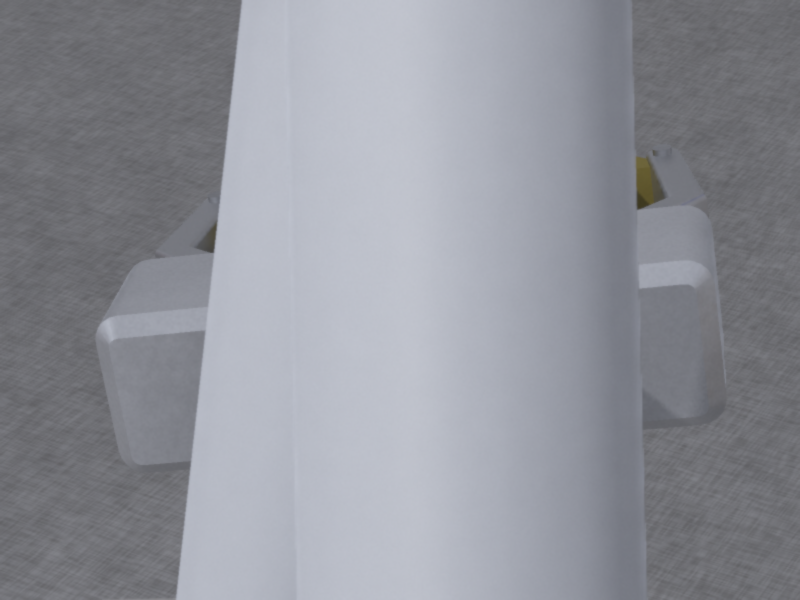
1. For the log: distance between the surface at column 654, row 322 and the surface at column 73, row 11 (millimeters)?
~2256 mm
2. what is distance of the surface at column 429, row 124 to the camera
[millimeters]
~269 mm
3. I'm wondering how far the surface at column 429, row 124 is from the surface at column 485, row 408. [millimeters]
~33 mm
